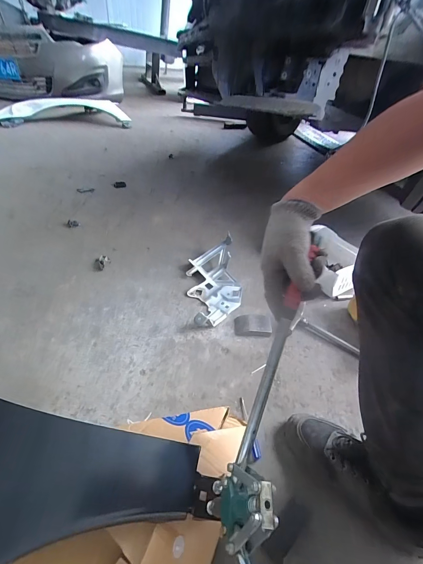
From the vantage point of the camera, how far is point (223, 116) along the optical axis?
2.53 meters

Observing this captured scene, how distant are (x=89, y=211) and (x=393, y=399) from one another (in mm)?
1175

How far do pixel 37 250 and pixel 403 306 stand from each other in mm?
988

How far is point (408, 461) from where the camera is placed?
15.46 inches

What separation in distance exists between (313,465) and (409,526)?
14.4 cm

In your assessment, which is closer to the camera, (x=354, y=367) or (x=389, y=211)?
(x=354, y=367)

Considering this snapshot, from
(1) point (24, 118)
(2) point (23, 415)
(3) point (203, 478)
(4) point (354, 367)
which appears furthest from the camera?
(1) point (24, 118)

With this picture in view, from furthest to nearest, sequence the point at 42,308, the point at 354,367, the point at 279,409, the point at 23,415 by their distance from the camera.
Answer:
the point at 42,308
the point at 354,367
the point at 279,409
the point at 23,415

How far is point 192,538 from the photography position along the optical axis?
0.40 meters

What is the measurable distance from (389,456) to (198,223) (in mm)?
992

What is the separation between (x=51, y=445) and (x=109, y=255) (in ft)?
2.23

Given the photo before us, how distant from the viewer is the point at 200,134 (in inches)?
82.35

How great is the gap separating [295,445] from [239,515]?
224mm

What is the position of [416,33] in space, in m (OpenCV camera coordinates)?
(0.555, -0.674, 0.775)

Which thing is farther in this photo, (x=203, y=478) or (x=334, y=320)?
(x=334, y=320)

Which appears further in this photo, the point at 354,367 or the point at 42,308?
the point at 42,308

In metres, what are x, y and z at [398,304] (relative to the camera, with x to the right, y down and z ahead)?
(0.225, 0.027, 0.344)

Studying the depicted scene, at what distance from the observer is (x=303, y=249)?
1.211 ft

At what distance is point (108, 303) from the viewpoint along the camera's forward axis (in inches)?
31.38

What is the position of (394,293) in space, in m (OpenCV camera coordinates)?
(0.219, 0.014, 0.342)

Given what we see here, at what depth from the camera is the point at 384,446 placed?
415 millimetres

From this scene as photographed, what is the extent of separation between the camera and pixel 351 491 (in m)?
0.45

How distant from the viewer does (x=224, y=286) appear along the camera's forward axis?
2.747 feet
